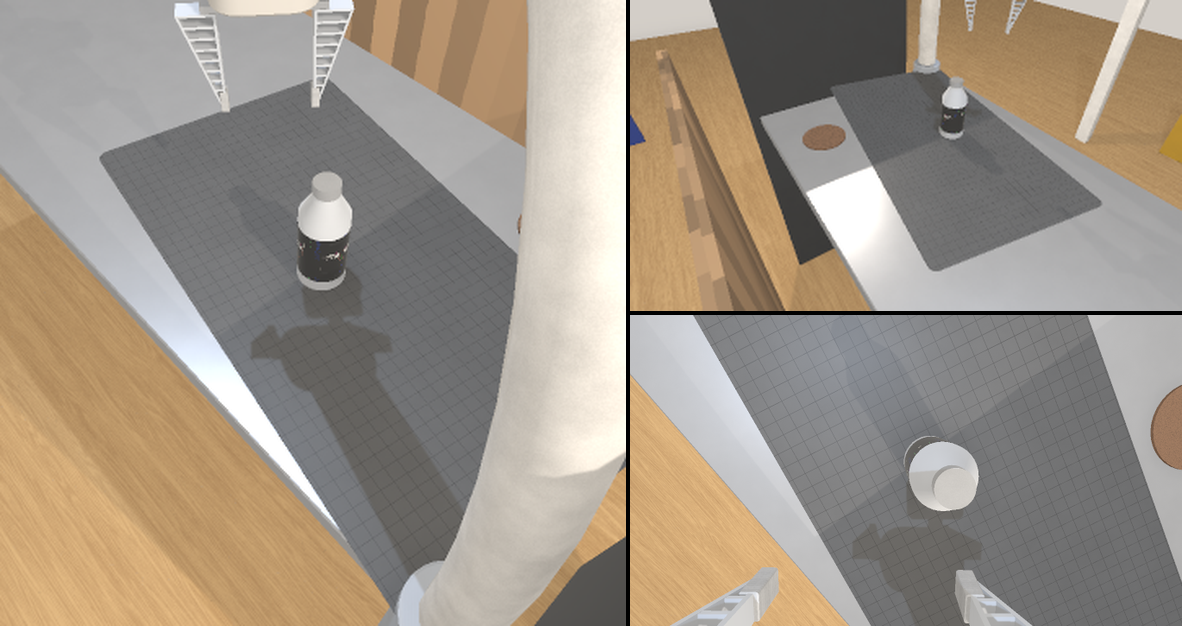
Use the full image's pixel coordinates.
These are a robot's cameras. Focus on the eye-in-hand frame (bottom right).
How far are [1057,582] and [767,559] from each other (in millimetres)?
1188

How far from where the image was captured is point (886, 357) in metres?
0.345

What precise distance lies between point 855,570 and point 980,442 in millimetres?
207

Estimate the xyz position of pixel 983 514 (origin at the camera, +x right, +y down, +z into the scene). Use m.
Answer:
(0.090, 0.051, 0.380)

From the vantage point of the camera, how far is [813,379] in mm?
344

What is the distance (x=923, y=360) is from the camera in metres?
0.347

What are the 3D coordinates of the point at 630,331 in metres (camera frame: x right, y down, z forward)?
(-0.277, -0.139, 0.327)

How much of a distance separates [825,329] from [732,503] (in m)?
1.126

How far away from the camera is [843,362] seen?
0.343 m

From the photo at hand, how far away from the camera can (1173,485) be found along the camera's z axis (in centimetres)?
38.9

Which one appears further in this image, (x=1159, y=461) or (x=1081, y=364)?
(x=1159, y=461)

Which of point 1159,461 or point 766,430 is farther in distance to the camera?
point 1159,461

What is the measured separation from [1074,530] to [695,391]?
452 mm

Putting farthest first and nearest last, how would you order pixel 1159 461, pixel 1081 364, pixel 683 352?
pixel 1159 461
pixel 1081 364
pixel 683 352

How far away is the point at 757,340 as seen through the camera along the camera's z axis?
334 mm

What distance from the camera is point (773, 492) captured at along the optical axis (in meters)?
0.362

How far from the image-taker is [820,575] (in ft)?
1.251

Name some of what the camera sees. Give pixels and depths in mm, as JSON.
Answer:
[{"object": "bottle", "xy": [941, 473], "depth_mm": 227}]
